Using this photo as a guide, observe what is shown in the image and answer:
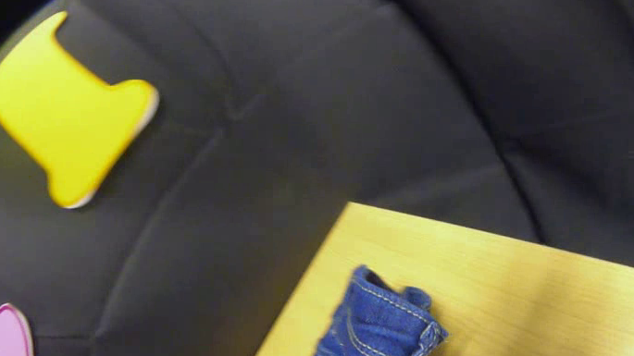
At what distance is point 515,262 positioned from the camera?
0.179 meters

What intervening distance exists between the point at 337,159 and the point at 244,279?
21.0 centimetres

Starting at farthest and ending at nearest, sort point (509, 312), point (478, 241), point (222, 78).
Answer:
1. point (222, 78)
2. point (478, 241)
3. point (509, 312)

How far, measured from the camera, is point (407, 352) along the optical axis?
106 mm

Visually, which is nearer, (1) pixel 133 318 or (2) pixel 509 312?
(2) pixel 509 312

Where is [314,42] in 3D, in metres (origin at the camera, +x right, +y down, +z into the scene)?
(-0.010, -0.188, 0.326)

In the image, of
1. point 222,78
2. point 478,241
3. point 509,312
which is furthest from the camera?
point 222,78

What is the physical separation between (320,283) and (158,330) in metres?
0.219

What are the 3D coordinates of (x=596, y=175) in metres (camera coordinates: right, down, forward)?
(0.354, -0.033, 0.260)

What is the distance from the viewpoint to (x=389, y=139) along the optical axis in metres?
0.392

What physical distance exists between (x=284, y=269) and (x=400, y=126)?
26.5 cm

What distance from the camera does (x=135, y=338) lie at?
0.260 m

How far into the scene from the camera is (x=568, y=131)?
0.265 meters

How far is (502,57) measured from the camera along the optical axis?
276mm

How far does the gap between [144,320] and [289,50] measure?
390 mm

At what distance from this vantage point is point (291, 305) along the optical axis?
351mm

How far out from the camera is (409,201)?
1.360 ft

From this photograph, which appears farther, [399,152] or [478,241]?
[399,152]

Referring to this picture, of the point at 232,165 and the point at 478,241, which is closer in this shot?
the point at 478,241

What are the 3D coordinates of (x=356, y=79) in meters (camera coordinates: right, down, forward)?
(0.044, -0.142, 0.355)

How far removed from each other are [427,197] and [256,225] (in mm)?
245

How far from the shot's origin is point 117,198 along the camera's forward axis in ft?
0.845

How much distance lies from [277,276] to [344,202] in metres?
0.144
